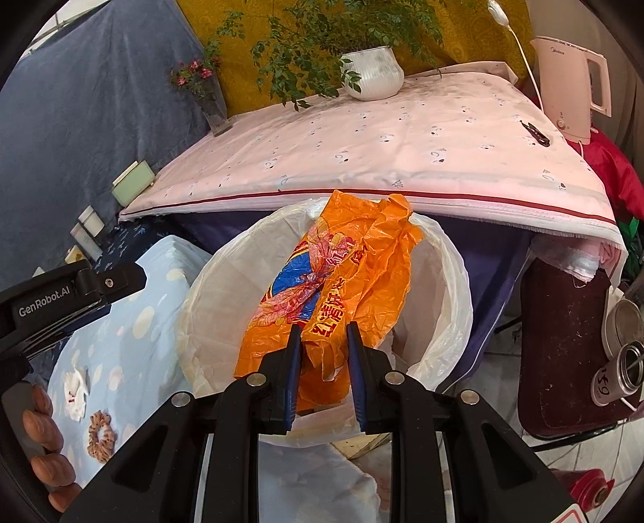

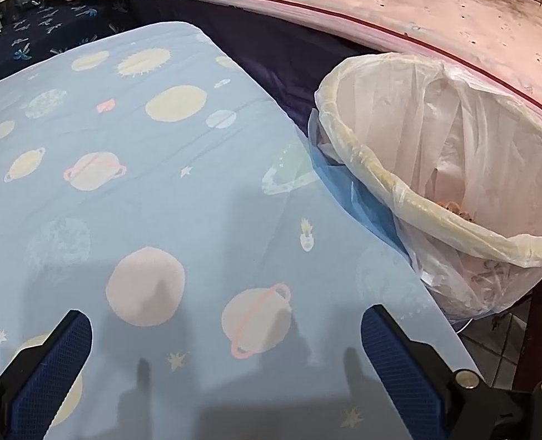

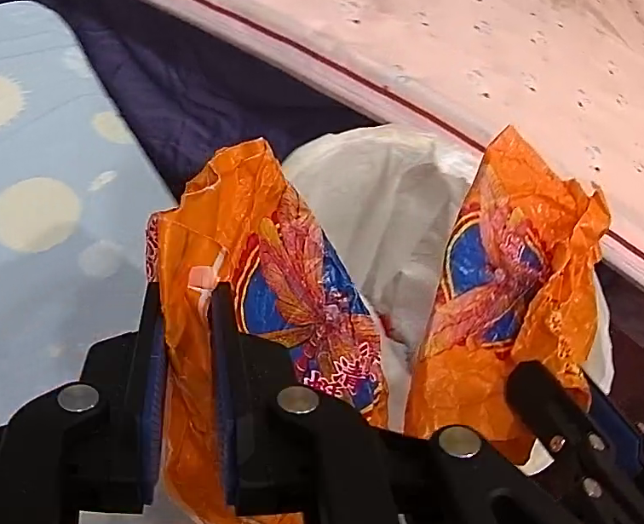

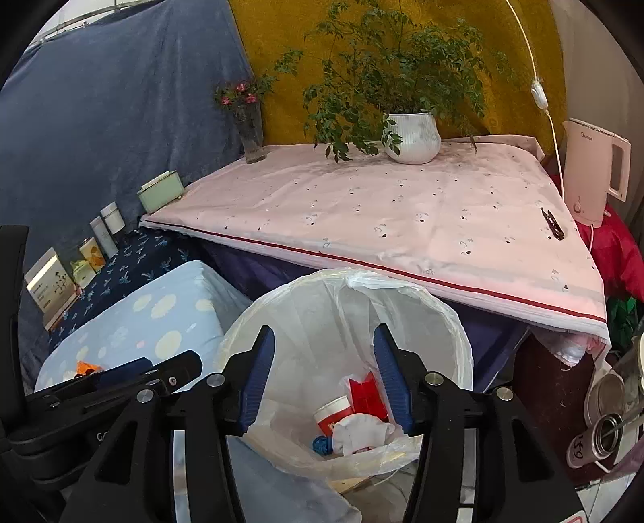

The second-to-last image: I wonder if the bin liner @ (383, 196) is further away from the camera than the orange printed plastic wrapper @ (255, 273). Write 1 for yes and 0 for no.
1
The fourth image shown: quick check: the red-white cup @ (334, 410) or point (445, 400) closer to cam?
point (445, 400)
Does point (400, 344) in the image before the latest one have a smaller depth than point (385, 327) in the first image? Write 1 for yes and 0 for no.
0
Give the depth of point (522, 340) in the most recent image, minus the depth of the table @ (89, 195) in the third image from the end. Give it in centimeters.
23.2 cm
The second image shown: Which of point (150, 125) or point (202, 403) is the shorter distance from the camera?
point (202, 403)
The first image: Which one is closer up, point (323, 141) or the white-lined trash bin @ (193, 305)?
the white-lined trash bin @ (193, 305)
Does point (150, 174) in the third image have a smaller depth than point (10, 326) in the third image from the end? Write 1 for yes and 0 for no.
0
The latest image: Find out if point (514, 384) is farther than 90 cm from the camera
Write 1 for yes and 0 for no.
0
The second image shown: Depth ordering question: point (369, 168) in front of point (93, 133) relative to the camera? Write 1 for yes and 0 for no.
1
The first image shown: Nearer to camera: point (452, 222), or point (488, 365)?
point (452, 222)
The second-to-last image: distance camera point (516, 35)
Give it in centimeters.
approx. 50.7 cm
